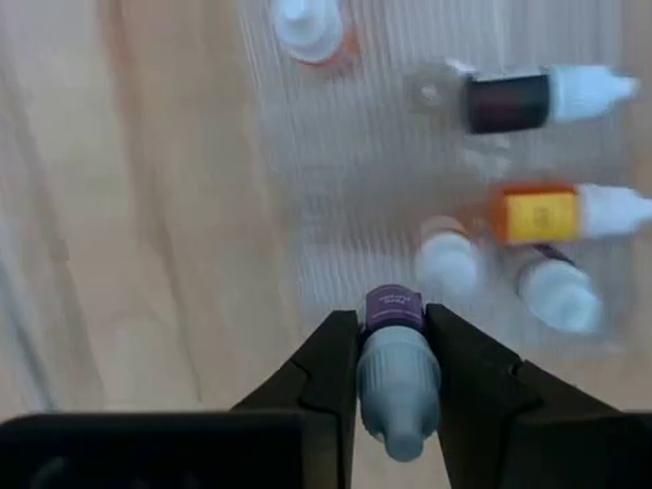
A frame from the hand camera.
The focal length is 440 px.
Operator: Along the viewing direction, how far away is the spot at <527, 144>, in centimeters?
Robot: 14.5 centimeters
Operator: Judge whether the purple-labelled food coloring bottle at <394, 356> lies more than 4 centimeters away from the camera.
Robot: Yes
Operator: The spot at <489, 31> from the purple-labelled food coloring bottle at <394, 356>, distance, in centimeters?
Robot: 11.3 centimeters
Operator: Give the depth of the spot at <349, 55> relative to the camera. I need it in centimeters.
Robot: 14.7 centimeters
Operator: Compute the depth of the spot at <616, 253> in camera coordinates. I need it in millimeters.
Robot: 149 millimeters
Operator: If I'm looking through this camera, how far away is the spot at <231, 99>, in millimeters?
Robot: 158 millimeters
